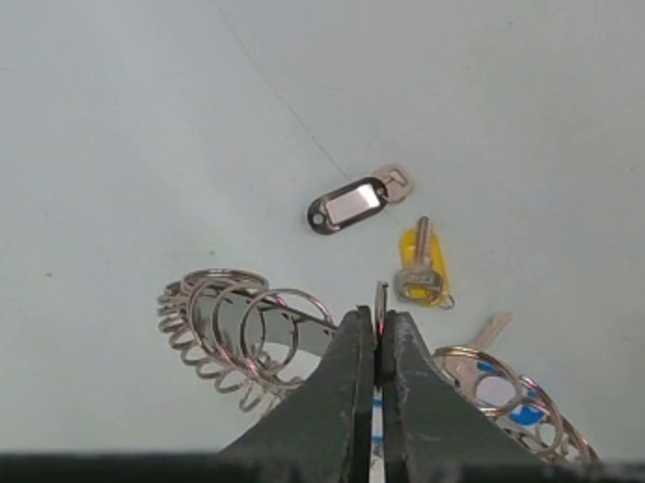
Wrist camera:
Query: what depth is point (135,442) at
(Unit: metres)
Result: 0.378 m
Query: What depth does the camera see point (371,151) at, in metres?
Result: 0.440 m
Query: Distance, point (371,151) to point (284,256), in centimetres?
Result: 8.5 cm
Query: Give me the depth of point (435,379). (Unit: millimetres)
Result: 106 mm
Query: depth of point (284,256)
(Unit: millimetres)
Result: 415 mm
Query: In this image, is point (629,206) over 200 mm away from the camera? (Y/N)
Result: Y
